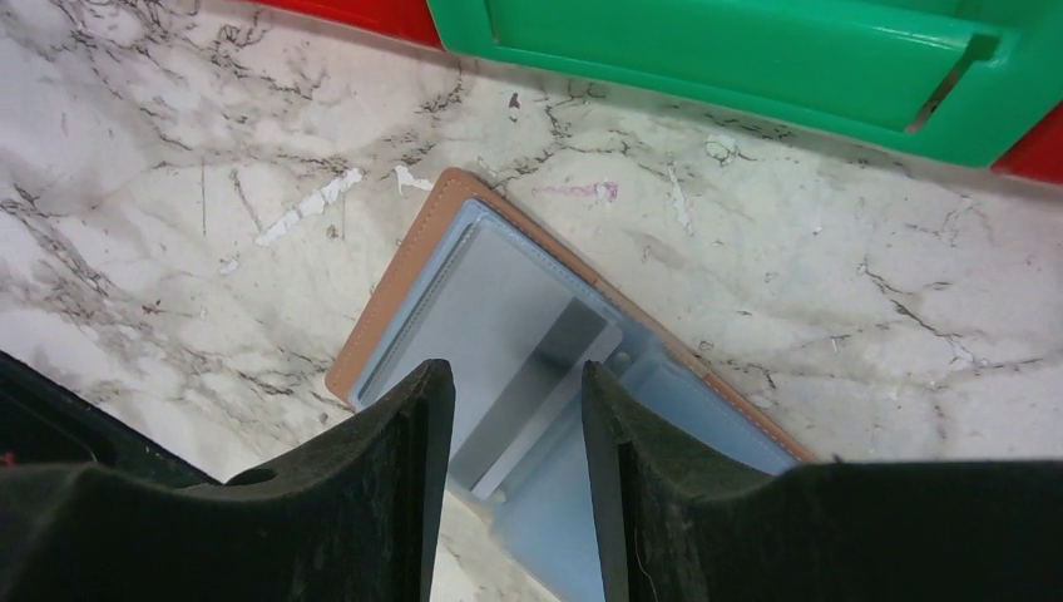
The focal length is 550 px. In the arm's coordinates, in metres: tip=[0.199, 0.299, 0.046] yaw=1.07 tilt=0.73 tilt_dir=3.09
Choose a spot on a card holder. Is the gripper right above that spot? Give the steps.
Card holder: at (489, 301)
Going straight down, the gripper lands at: (548, 347)
Gap right in the image ≈ -0.021 m
Gap up in the image ≈ 0.013 m
Image right, in the arm's axes = (cos(yaw), sin(yaw)) = (cos(1.07), sin(1.07)) = (0.480, 0.877)
Image up, in the arm's axes = (-sin(yaw), cos(yaw)) = (-0.877, 0.480)
Move = gap right * image right + gap up * image up = -0.021 * (0.480, 0.877) + 0.013 * (-0.877, 0.480) = (-0.021, -0.012) m
Goal = tip + move = (0.199, 0.299) + (-0.021, -0.012) = (0.178, 0.287) m
Length of the move = sqrt((-0.021)^2 + (-0.012)^2) = 0.024 m
Lined up (within 0.02 m)? 0.024 >= 0.02, so no
